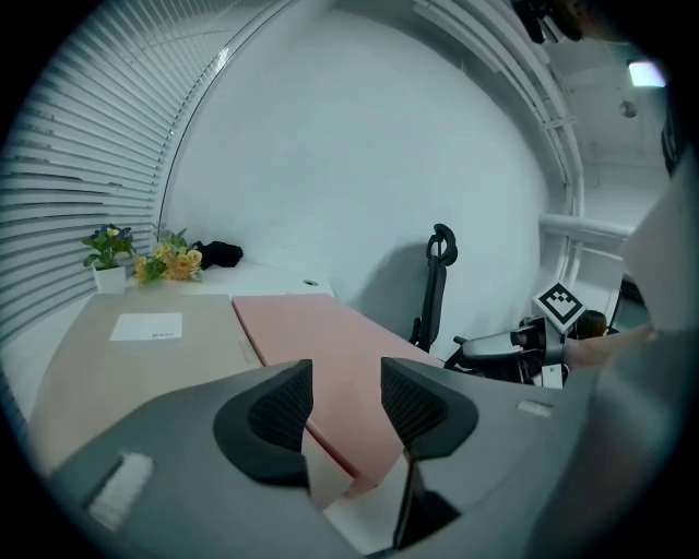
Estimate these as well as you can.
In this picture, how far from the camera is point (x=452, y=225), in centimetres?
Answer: 90.2cm.
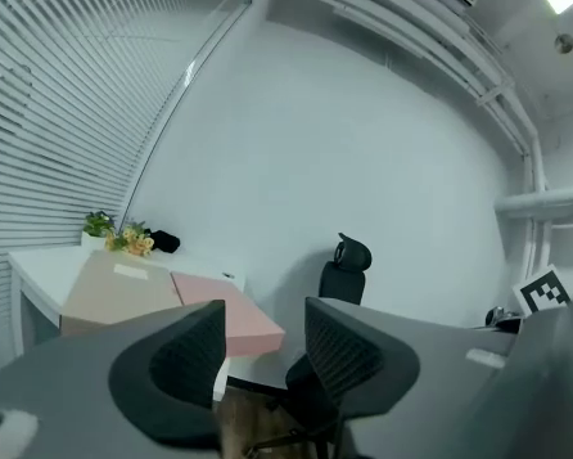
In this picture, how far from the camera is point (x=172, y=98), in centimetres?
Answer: 69.5cm.
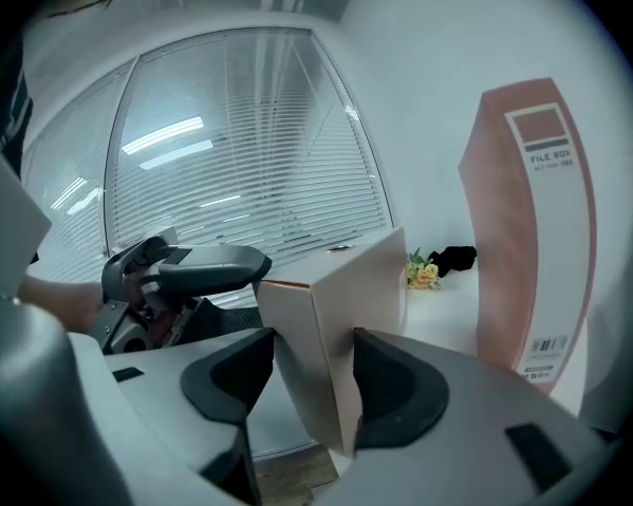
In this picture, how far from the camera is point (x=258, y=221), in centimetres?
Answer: 49.9cm.
